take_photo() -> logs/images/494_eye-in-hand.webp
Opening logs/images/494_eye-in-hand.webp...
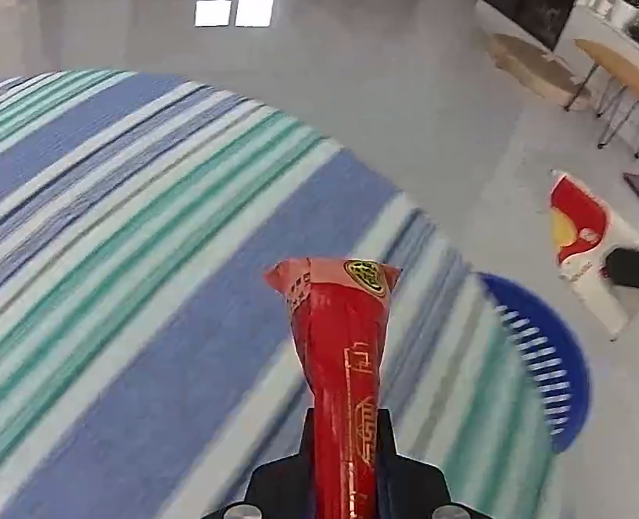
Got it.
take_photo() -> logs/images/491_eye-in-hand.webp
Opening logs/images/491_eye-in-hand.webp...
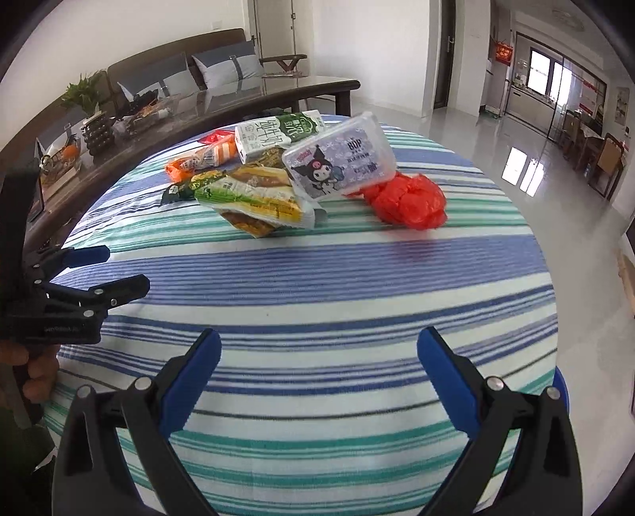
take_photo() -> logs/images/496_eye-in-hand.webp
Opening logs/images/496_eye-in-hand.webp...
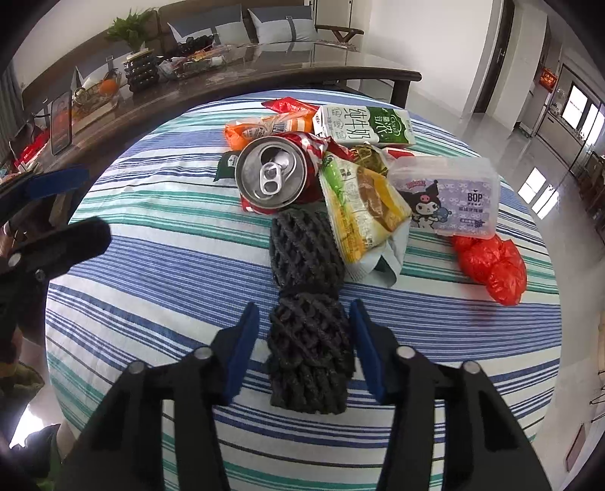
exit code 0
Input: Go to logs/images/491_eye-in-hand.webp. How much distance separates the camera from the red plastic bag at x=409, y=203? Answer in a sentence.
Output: The camera sees the red plastic bag at x=409, y=203 at a depth of 6.7 in.
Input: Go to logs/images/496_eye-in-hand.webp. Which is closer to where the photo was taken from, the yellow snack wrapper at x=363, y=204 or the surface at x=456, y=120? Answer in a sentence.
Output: Of the two, the yellow snack wrapper at x=363, y=204 and the surface at x=456, y=120, the one nearest the camera is the yellow snack wrapper at x=363, y=204.
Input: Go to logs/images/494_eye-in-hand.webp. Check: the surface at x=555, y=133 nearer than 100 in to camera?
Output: yes
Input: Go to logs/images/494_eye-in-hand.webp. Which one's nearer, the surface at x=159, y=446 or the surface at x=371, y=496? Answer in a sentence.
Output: When the surface at x=159, y=446 and the surface at x=371, y=496 are compared by distance to the camera, the closer is the surface at x=371, y=496.
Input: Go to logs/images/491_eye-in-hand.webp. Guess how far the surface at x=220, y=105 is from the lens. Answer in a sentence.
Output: The picture puts the surface at x=220, y=105 at a depth of 20.0 in.
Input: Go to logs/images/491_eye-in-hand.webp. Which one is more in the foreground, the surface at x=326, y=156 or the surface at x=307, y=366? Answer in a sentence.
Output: From the camera's viewpoint, the closer of the surface at x=326, y=156 and the surface at x=307, y=366 is the surface at x=307, y=366.
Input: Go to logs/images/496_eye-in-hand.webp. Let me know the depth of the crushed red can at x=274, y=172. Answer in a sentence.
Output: Measured from the camera, the crushed red can at x=274, y=172 is 6.1 in away.
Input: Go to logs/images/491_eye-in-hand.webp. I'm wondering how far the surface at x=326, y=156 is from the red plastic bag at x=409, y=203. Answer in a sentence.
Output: The surface at x=326, y=156 lies at a distance from the red plastic bag at x=409, y=203 of about 3.1 in.
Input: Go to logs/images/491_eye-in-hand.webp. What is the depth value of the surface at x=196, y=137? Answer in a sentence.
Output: The distance between the lens and the surface at x=196, y=137 is 16.7 in.
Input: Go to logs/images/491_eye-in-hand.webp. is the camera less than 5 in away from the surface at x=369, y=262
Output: no
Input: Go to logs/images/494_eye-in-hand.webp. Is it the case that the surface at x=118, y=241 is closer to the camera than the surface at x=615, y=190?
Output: yes
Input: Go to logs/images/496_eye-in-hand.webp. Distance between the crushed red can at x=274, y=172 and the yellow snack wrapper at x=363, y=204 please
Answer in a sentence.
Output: A string stretched from the crushed red can at x=274, y=172 to the yellow snack wrapper at x=363, y=204 would measure 2.6 in.
